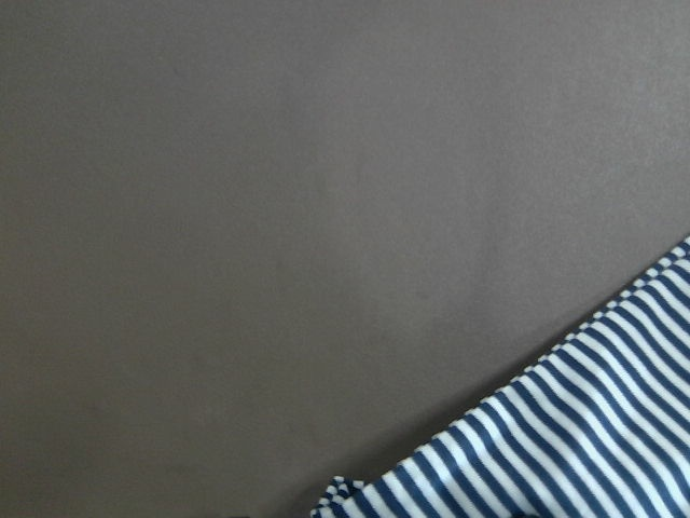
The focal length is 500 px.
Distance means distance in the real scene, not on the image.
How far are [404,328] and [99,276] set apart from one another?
0.10 meters

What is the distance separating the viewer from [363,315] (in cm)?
16.4

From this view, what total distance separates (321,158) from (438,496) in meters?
0.11

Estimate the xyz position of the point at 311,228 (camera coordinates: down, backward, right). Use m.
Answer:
(-0.011, -0.166, -0.011)

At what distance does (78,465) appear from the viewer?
156 millimetres

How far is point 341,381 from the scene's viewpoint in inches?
6.38

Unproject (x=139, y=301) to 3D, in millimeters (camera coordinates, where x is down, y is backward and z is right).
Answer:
(13, -161, -66)

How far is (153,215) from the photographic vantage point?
0.16 meters

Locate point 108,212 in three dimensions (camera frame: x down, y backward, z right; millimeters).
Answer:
(-16, -164, -77)

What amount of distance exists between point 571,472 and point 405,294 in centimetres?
7.1

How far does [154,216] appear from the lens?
0.539 feet

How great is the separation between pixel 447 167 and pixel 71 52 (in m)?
0.13

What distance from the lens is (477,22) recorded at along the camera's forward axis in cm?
17.5

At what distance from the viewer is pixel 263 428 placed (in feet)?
0.52

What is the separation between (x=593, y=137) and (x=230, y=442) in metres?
0.16

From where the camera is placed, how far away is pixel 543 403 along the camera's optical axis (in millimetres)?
154

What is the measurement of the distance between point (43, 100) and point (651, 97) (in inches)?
8.19

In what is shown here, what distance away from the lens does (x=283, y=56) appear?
0.561 ft
